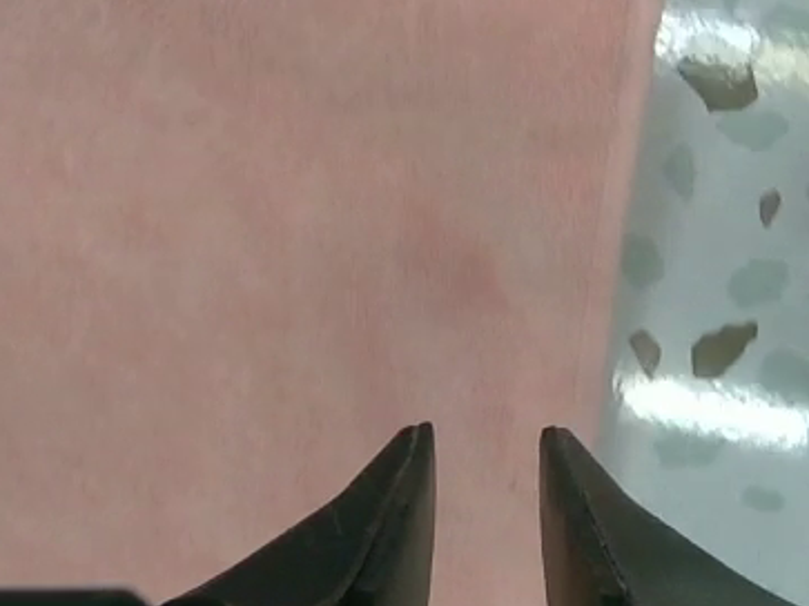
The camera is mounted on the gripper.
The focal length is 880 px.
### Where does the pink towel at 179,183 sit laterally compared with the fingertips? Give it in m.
Left: 0.080 m

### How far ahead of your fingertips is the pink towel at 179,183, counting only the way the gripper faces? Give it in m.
About 0.095 m

